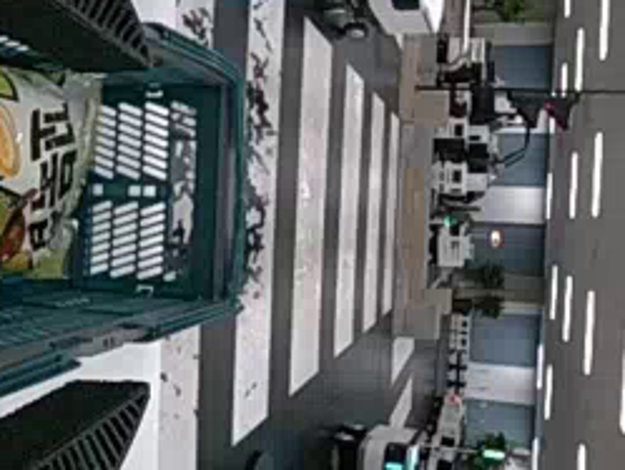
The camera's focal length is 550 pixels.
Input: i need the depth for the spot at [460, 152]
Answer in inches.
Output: About 346.8 inches.
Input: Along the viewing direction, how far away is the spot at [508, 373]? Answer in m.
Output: About 12.985 metres.
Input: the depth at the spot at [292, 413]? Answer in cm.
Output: About 330.4 centimetres.
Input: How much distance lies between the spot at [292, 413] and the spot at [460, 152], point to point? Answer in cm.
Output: About 654.5 centimetres.
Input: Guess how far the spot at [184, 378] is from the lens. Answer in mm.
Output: About 2137 millimetres.
